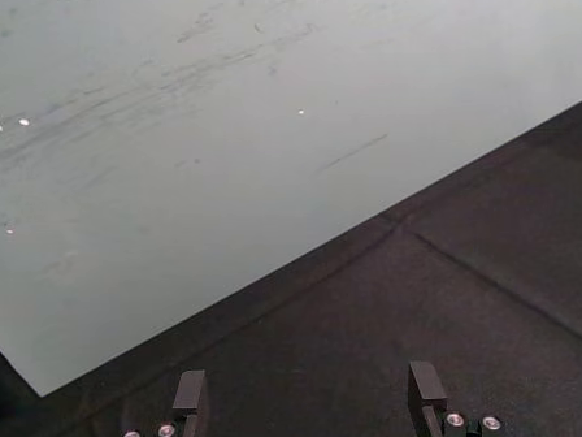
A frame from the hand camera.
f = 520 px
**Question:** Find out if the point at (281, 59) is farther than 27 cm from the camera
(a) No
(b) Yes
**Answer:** b

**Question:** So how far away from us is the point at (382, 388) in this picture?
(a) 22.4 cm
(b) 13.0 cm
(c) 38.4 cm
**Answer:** c

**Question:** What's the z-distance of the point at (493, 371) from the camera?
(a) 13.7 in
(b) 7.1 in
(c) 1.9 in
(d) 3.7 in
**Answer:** a

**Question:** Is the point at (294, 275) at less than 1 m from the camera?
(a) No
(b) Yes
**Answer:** b

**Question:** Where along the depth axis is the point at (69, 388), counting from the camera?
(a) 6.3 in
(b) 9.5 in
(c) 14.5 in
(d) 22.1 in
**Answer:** d

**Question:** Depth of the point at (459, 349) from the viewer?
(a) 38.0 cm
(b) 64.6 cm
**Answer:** a

